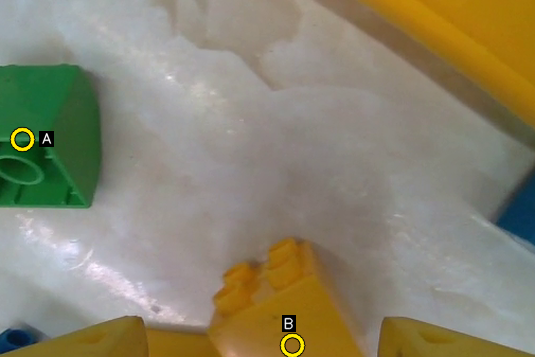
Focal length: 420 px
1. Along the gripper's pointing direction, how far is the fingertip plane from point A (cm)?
2.8 centimeters.
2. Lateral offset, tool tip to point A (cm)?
Left by 5.9 centimeters.
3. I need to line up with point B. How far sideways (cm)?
Right by 0.7 centimeters.
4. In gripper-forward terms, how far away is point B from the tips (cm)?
0.7 centimeters.
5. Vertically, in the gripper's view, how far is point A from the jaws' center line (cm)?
Up by 3.7 centimeters.
